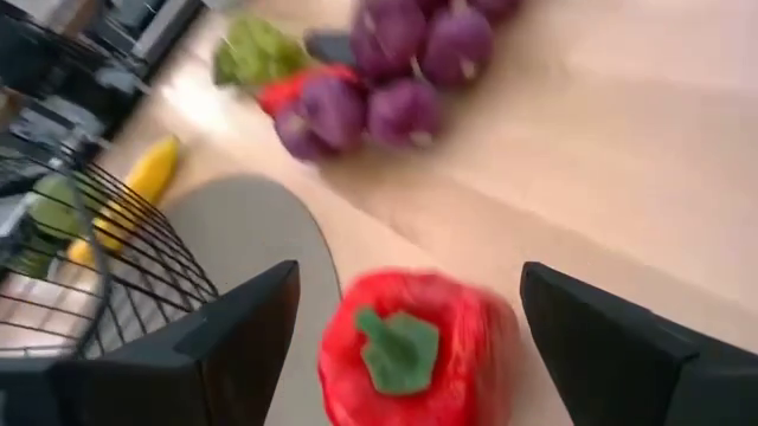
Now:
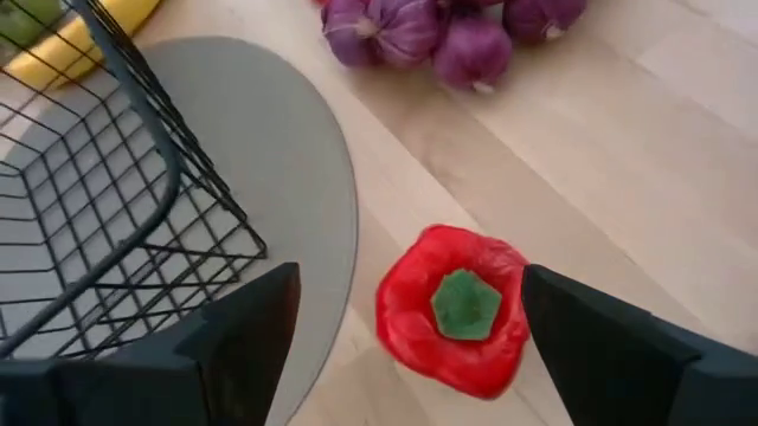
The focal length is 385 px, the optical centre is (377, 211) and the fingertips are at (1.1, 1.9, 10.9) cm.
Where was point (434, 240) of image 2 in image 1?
[360, 292]
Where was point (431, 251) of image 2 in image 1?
[358, 303]
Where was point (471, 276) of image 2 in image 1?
[403, 317]
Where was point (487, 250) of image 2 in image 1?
[417, 283]
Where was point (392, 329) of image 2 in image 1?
[333, 401]
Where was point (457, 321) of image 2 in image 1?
[395, 373]
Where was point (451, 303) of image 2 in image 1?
[386, 354]
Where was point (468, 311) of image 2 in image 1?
[405, 359]
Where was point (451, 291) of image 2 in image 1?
[384, 341]
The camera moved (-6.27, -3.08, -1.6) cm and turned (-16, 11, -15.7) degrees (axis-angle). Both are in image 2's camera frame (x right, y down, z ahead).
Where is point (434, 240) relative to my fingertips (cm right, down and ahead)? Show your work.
Match in image 1: (360, 292)
Lens distortion: small
Corrected for the turn = (360, 292) rotated by (16, -11, 15.7) degrees = (279, 167)
Parallax in x = 279 - 434 = -155 px
Pixels from centre = 279 - 377 = -98 px
Depth = (focal length · move right - pixels from centre · move ahead) / parallax = (385 · (-6.27) - (-98) · (-1.6)) / (-155) = (-2413.95 - 156.8) / (-155) = -2570.75 / (-155) = 16.6 cm
Right of the camera = (x - centre x) · depth / focal length = (434 - 377) · 16.6 / 385 = 2.5 cm
Down from the camera = (y - centre y) · depth / focal length = (240 - 211) · 16.6 / 385 = 1.3 cm
Offset = (right, down, depth) - fingertips = (2.5, 1.3, 16.6) - (1.1, 1.9, 10.9) = (1.4, -0.6, 5.7) cm
Between the fingers? no
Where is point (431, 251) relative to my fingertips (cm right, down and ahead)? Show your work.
Match in image 1: (358, 303)
Lens distortion: small
Corrected for the turn = (358, 303) rotated by (16, -11, 15.7) degrees = (274, 177)
Parallax in x = 274 - 431 = -157 px
Pixels from centre = 274 - 377 = -103 px
Depth = (focal length · move right - pixels from centre · move ahead) / parallax = (385 · (-6.27) - (-103) · (-1.6)) / (-157) = (-2413.95 - 164.8) / (-157) = -2578.75 / (-157) = 16.4 cm
Right of the camera = (x - centre x) · depth / focal length = (431 - 377) · 16.4 / 385 = 2.3 cm
Down from the camera = (y - centre y) · depth / focal length = (251 - 211) · 16.4 / 385 = 1.7 cm
Offset = (right, down, depth) - fingertips = (2.3, 1.7, 16.4) - (1.1, 1.9, 10.9) = (1.2, -0.2, 5.5) cm
Between the fingers? no
